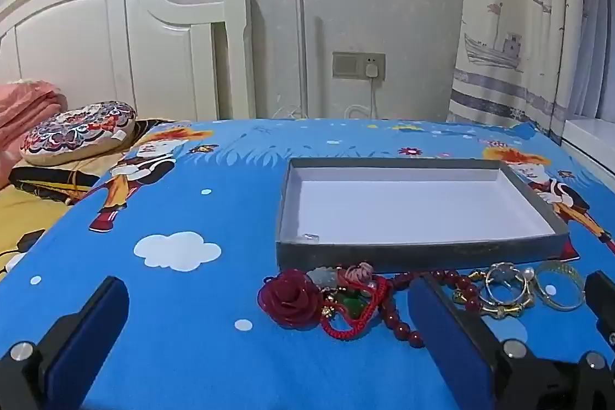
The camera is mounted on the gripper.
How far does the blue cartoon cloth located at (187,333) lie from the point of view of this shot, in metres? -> About 0.222 metres from the camera.
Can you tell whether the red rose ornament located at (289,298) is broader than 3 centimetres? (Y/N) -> Y
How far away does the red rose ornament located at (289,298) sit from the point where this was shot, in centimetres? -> It's about 22.6 centimetres away.
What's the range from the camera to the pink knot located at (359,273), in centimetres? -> Looks like 23.7 centimetres.
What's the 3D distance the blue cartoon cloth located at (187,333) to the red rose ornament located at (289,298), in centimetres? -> That's roughly 7.8 centimetres.
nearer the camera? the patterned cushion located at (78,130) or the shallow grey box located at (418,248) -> Pretty sure it's the shallow grey box.
